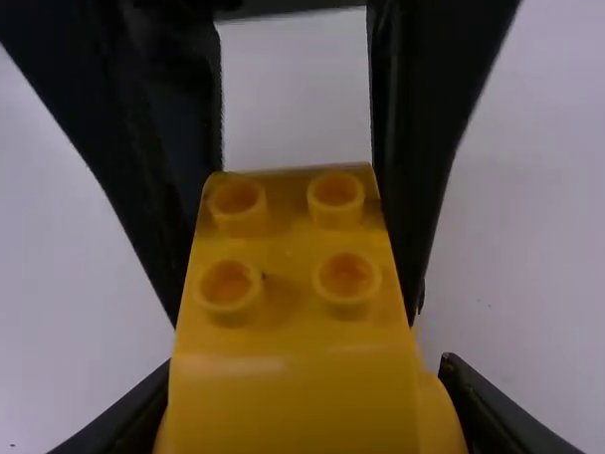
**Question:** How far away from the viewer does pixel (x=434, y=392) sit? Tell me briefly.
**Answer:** It's about 0.071 metres away.

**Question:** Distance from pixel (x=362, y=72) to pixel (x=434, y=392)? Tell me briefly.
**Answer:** Approximately 0.178 metres.

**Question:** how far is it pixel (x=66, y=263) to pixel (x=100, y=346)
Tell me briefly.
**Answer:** Somewhere around 0.041 metres.

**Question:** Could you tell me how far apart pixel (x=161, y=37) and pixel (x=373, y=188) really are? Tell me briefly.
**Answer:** Approximately 0.051 metres.

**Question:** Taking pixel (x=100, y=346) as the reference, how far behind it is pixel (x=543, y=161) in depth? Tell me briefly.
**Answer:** Pixel (x=543, y=161) is farther by 0.031 metres.

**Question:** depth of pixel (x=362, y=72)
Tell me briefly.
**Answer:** Somewhere near 0.208 metres.

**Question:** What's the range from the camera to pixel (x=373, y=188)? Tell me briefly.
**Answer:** Roughly 0.076 metres.

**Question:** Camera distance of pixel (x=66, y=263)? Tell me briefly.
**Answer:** It's 0.144 metres away.

